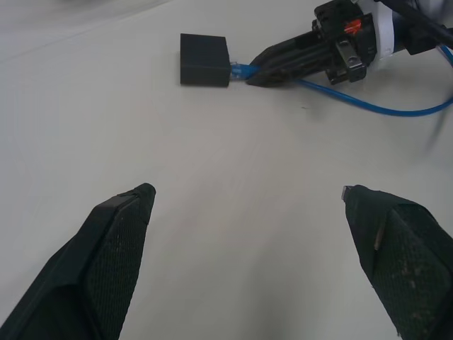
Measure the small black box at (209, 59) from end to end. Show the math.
Physical size ≈ 4.3 cm
Edge pixels: (180, 58), (229, 61)
Size in pixels = √((229 - 180)² + (61 - 58)²) = 49 px
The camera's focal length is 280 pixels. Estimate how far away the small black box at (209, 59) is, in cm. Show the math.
Depth = focal length · physical size / size in pixels = 280 · 4.3 / 49 = 24.6 cm
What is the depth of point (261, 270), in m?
0.16
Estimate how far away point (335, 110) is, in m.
0.27
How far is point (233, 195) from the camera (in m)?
0.20
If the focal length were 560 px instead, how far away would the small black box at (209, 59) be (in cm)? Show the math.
Depth = focal length · physical size / size in pixels = 560 · 4.3 / 49 = 49.1 cm
